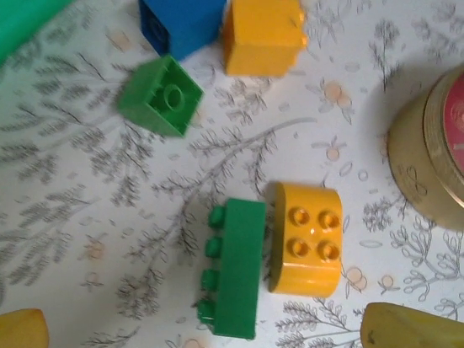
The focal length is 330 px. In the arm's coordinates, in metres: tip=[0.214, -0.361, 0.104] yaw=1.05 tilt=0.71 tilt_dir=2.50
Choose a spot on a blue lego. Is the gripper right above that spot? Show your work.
Blue lego: pixel (182, 20)
Where the gripper would land: (185, 306)
Offset right in the image ≈ -0.005 m
Offset up in the image ≈ 0.149 m
Image right, in the arm's axes = (cos(yaw), sin(yaw)) = (cos(1.05), sin(1.05)) = (0.498, 0.867)
Image up, in the arm's axes = (-sin(yaw), cos(yaw)) = (-0.867, 0.498)
Move = offset right × image right + offset up × image up = -0.005 × (0.498, 0.867) + 0.149 × (-0.867, 0.498) = (-0.132, 0.070) m
Target = tip + move = (0.214, -0.361) + (-0.132, 0.070) = (0.082, -0.291) m
Distance to move = √((-0.132)² + 0.070²) = 0.149 m
Lined up (within 0.02 m)? 0.149 ≥ 0.02, so no
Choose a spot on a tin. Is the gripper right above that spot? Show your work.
Tin: pixel (430, 152)
Where the gripper would land: (185, 306)
Offset right in the image ≈ 0.129 m
Offset up in the image ≈ 0.079 m
Image right, in the arm's axes = (cos(yaw), sin(yaw)) = (cos(1.05), sin(1.05)) = (0.498, 0.867)
Image up, in the arm's axes = (-sin(yaw), cos(yaw)) = (-0.867, 0.498)
Move = offset right × image right + offset up × image up = 0.129 × (0.498, 0.867) + 0.079 × (-0.867, 0.498) = (-0.004, 0.151) m
Target = tip + move = (0.214, -0.361) + (-0.004, 0.151) = (0.210, -0.210) m
Distance to move = √((-0.004)² + 0.151²) = 0.151 m
Lined up (within 0.02 m)? 0.151 ≥ 0.02, so no
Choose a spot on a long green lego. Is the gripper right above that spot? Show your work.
Long green lego: pixel (232, 268)
Where the gripper would land: (185, 306)
Offset right in the image ≈ 0.020 m
Offset up in the image ≈ 0.018 m
Image right, in the arm's axes = (cos(yaw), sin(yaw)) = (cos(1.05), sin(1.05)) = (0.498, 0.867)
Image up, in the arm's axes = (-sin(yaw), cos(yaw)) = (-0.867, 0.498)
Move = offset right × image right + offset up × image up = 0.020 × (0.498, 0.867) + 0.018 × (-0.867, 0.498) = (-0.006, 0.026) m
Target = tip + move = (0.214, -0.361) + (-0.006, 0.026) = (0.208, -0.335) m
Distance to move = √((-0.006)² + 0.026²) = 0.027 m
Lined up (within 0.02 m)? 0.027 ≥ 0.02, so no
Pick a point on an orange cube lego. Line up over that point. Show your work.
Orange cube lego: pixel (264, 34)
Where the gripper would land: (185, 306)
Offset right in the image ≈ 0.040 m
Offset up in the image ≈ 0.144 m
Image right, in the arm's axes = (cos(yaw), sin(yaw)) = (cos(1.05), sin(1.05)) = (0.498, 0.867)
Image up, in the arm's axes = (-sin(yaw), cos(yaw)) = (-0.867, 0.498)
Move = offset right × image right + offset up × image up = 0.040 × (0.498, 0.867) + 0.144 × (-0.867, 0.498) = (-0.105, 0.106) m
Target = tip + move = (0.214, -0.361) + (-0.105, 0.106) = (0.109, -0.255) m
Distance to move = √((-0.105)² + 0.106²) = 0.149 m
Lined up already (within 0.02 m)? 0.149 ≥ 0.02, so no
